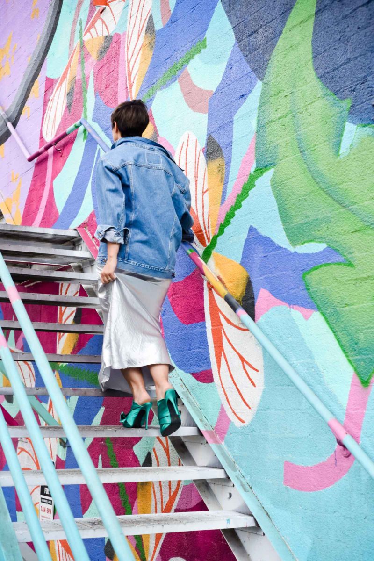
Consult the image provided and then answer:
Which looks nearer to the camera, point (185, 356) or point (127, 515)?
point (127, 515)

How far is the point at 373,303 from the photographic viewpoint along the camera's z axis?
6.95 ft

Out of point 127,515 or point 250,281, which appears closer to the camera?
point 127,515

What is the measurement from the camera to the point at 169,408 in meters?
2.34

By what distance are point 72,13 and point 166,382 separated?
339 centimetres

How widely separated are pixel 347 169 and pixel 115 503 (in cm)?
255

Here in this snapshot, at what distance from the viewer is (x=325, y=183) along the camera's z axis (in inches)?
92.4

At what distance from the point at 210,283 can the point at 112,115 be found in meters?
0.90

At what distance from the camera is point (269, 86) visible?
105 inches

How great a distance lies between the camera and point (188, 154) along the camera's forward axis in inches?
125

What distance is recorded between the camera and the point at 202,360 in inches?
117

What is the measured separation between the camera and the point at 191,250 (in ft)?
9.34

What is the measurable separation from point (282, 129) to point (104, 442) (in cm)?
240

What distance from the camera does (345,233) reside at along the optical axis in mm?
2238

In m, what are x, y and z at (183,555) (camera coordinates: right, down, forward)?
(-0.02, 1.44, 3.06)

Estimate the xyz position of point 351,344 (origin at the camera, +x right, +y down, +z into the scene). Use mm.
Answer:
(613, 240, 2184)

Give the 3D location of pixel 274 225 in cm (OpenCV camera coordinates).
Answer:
(38, -24, 257)

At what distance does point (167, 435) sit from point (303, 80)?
159 cm

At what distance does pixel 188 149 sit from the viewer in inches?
126

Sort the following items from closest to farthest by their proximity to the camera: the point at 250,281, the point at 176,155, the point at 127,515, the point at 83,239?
the point at 127,515 → the point at 250,281 → the point at 176,155 → the point at 83,239

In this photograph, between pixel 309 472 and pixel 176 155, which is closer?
pixel 309 472

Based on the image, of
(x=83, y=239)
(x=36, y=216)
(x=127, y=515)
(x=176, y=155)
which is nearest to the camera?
(x=127, y=515)

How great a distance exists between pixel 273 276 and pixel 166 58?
1622 mm
